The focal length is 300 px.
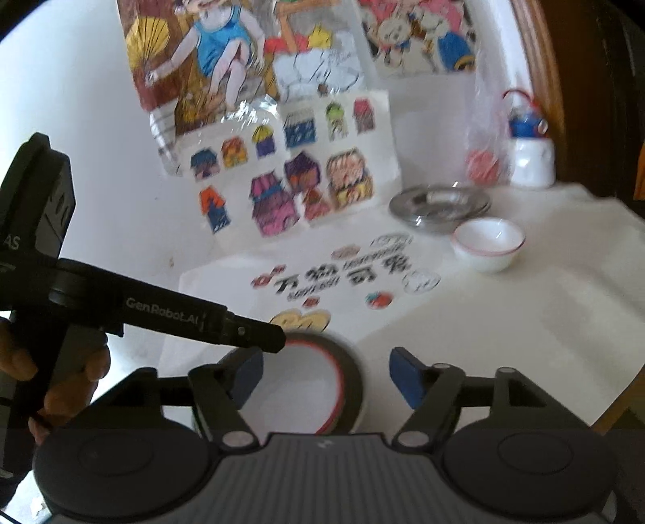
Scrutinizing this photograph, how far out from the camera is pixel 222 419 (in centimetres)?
6.2

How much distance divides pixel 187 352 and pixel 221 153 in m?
0.32

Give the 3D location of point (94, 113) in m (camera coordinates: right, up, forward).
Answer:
(-0.398, 0.287, 0.337)

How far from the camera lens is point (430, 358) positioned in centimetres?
23.6

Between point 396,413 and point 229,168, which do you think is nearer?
point 396,413

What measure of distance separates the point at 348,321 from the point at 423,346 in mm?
85

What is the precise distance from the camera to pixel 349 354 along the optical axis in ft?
0.65

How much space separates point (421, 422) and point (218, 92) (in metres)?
0.51

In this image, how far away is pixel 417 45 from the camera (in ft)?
1.35

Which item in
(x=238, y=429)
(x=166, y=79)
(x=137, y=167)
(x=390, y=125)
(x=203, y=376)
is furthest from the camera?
(x=390, y=125)

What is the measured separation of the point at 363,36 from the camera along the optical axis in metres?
0.39

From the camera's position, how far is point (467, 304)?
276 mm

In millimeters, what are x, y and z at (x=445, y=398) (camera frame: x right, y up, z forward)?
(32, -32, 72)

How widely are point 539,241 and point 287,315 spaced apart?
342 mm

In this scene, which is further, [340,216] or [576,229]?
[340,216]

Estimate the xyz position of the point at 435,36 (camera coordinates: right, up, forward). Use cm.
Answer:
(21.1, 47.1, 40.3)

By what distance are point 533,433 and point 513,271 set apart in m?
0.30

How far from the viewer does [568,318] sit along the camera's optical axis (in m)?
0.21

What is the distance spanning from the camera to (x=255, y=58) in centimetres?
37.6

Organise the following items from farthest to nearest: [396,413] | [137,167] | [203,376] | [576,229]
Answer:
[137,167], [576,229], [396,413], [203,376]

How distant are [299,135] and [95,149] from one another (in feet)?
1.22

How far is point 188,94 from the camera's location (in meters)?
0.38

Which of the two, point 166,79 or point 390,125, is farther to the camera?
point 390,125
